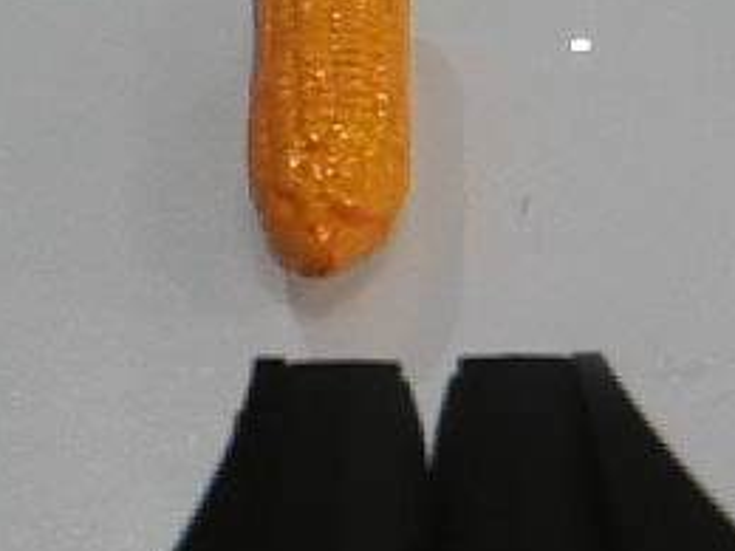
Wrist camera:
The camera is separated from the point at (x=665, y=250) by 0.34 metres.
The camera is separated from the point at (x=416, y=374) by 0.32 metres.
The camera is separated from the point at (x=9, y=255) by 0.36 metres.
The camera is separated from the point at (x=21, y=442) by 0.31 metres.
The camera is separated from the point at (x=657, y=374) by 0.31 metres.
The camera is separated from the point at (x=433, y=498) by 0.10 metres.
